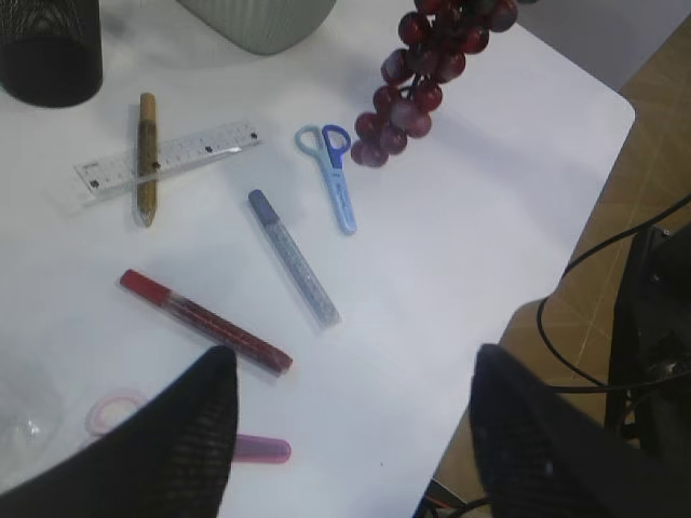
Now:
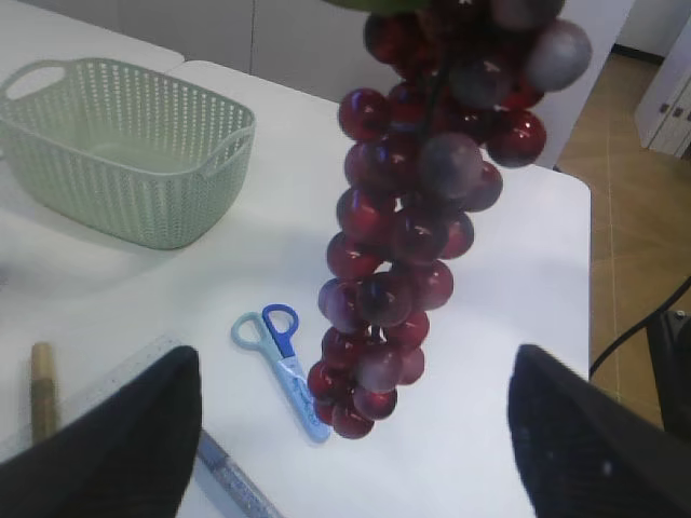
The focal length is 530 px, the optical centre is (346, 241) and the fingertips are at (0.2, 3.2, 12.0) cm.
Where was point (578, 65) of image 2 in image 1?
out of view
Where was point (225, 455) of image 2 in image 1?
[276, 217]
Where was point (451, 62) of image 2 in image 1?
out of view
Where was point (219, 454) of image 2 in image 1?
[273, 215]
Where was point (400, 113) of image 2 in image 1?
out of view
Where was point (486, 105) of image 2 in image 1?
out of view
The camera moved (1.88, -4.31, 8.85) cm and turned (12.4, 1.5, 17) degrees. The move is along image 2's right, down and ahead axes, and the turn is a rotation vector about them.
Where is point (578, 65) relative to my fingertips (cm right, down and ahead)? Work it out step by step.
Same point in image 1: out of view, so can't triangulate
Depth by eye ≈ 13.8 cm
Right of the camera = (x − centre x) × depth ÷ focal length = (578 − 346) × 13.8 ÷ 530 = 6.0 cm
Down from the camera = (y − centre y) × depth ÷ focal length = (65 − 241) × 13.8 ÷ 530 = -4.6 cm
From the fingertips = (right, down, depth) − fingertips = (6.0, -4.6, 13.8) − (0.2, 3.2, 12.0) = (5.8, -7.8, 1.8) cm
Between the fingers? no
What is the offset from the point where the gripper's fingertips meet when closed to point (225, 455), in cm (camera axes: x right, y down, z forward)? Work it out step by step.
Same point in image 1: (276, 217)
Lens distortion: small
Corrected for the turn = (276, 217) rotated by (-12.4, -1.5, -17) degrees = (274, 355)
Shift in y = 355 − 455 = -100 px
Pixels from centre = 355 − 241 = 114 px
Depth = (focal length × move down − pixels from centre × move ahead) ÷ shift = (530 × (-4.31) − 114 × 8.85) ÷ (-100) = (-2284.3 − 1008.9) ÷ (-100) = -3293.2 ÷ (-100) = 32.9 cm
Right of the camera = (x − centre x) × depth ÷ focal length = (225 − 346) × 32.9 ÷ 530 = -7.5 cm
Down from the camera = (y − centre y) × depth ÷ focal length = (455 − 241) × 32.9 ÷ 530 = 13.3 cm
From the fingertips = (right, down, depth) − fingertips = (-7.5, 13.3, 32.9) − (0.2, 3.2, 12.0) = (-7.7, 10.1, 20.9) cm
Between the fingers? no
